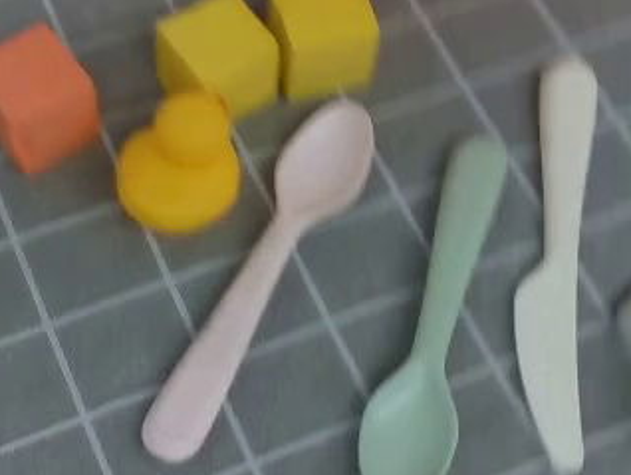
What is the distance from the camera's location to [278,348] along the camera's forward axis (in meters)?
0.433

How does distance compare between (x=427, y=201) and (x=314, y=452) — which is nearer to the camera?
(x=314, y=452)

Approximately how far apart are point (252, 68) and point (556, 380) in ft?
0.522

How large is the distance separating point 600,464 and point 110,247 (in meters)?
0.192

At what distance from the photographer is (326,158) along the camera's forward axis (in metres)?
0.467

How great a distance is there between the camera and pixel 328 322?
17.27 inches

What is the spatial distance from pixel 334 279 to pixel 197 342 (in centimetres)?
5.8

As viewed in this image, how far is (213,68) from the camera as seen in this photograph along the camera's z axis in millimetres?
445

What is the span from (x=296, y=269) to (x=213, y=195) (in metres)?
0.042

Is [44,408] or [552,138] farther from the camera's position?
[552,138]

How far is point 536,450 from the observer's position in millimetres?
421

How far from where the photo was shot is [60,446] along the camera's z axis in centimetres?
40.9

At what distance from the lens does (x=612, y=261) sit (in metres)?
0.461

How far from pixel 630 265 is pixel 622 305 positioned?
1.7 centimetres

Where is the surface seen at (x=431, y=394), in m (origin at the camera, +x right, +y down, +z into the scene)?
(0.040, 0.054, 0.417)

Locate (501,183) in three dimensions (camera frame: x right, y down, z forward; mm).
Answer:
(70, -20, 464)

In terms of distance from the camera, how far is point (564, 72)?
0.495 metres

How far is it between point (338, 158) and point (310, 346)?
7.9 centimetres

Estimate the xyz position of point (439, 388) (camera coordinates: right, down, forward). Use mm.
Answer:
(43, 52, 418)

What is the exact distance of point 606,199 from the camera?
47.4cm
